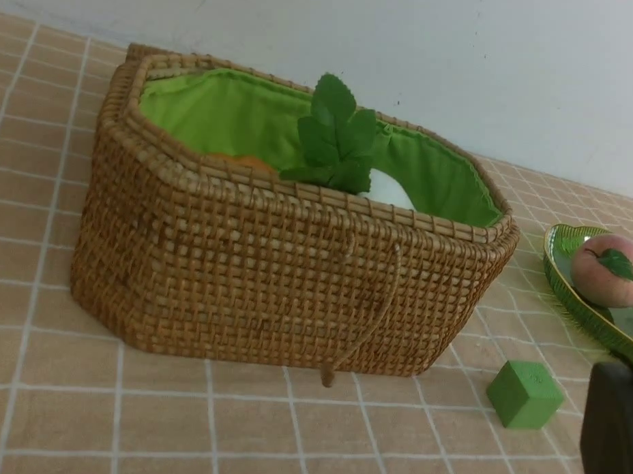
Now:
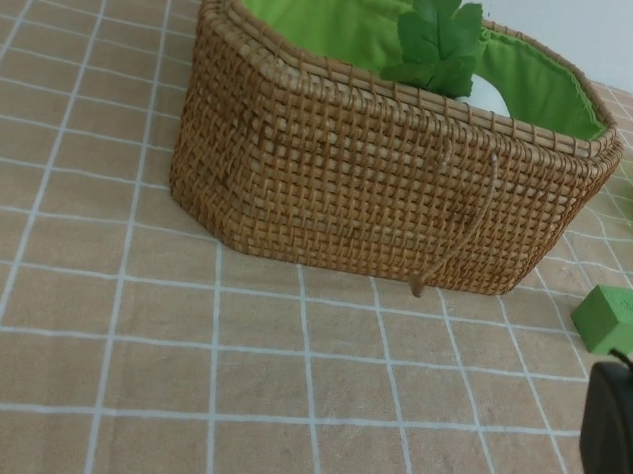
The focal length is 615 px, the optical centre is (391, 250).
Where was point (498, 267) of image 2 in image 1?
[412, 349]
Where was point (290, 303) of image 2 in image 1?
[196, 401]
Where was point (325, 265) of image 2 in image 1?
[235, 358]
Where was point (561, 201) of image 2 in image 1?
[465, 284]
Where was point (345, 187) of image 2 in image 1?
[251, 281]
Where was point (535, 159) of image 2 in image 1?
[436, 246]
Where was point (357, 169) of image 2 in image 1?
[262, 264]
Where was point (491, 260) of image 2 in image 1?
[404, 343]
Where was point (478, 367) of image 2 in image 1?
[395, 453]
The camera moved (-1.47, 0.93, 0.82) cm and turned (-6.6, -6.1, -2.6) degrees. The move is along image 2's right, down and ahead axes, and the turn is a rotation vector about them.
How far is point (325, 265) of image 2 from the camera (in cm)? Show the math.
In image 1: (235, 358)
Lens distortion: small
Without the rotation = (235, 358) rotated by (6.6, 6.1, 2.6) degrees = (302, 279)
Shift in x = 302 - 325 = -23 px
Pixels from centre = 302 - 391 = -89 px
Depth = (focal length · move right - pixels from centre · move ahead) / shift = (615 · (-1.47) - (-89) · 0.82) / (-23) = (-904.05 - (-72.98)) / (-23) = -831.07 / (-23) = 36.1 cm
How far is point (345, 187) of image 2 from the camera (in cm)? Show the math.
In image 1: (251, 281)
Lens distortion: small
Without the rotation = (251, 281) rotated by (6.6, 6.1, 2.6) degrees = (319, 205)
Shift in x = 319 - 345 = -26 px
Pixels from centre = 319 - 391 = -72 px
Depth = (focal length · move right - pixels from centre · move ahead) / shift = (615 · (-1.47) - (-72) · 0.82) / (-26) = (-904.05 - (-59.04)) / (-26) = -845.01 / (-26) = 32.5 cm
